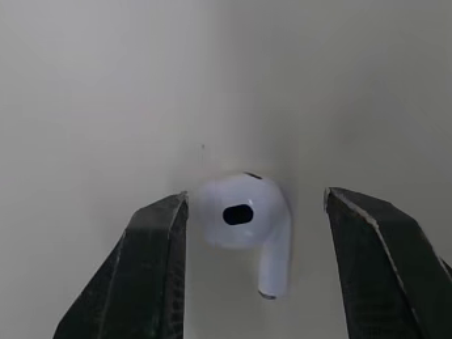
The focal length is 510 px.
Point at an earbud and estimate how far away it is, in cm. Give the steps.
Pixel: (243, 211)
Endpoints: (224, 248), (290, 219)
Apparent size = √((290 − 224)² + (248 − 219)²) = 72 px
Actual size ≈ 1.7 cm
Distance = focal length × actual size / apparent size = 510 × 1.7 / 72 = 12.0 cm
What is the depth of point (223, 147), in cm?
11.3
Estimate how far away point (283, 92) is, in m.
0.11
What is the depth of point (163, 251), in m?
0.07
